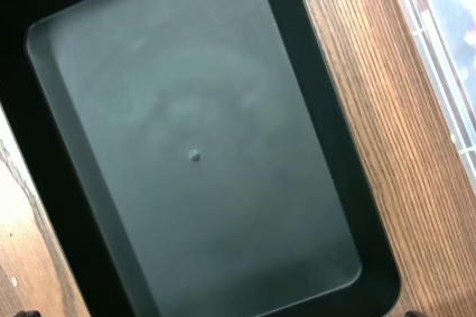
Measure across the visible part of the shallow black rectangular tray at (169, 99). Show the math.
True size ≈ 19.4 cm
Edges: (44, 207), (338, 102)
Size in the image = √((338 − 44)² + (207 − 102)²) = 312 px
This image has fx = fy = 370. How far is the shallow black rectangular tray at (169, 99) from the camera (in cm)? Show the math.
Distance = focal length × true size / size in the image = 370 × 19.4 / 312 = 23.0 cm
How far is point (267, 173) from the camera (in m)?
0.26
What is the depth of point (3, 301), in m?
0.28
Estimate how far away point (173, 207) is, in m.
0.26
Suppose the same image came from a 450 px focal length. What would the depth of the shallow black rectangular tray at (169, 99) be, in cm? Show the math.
Distance = focal length × true size / size in the image = 450 × 19.4 / 312 = 28.0 cm
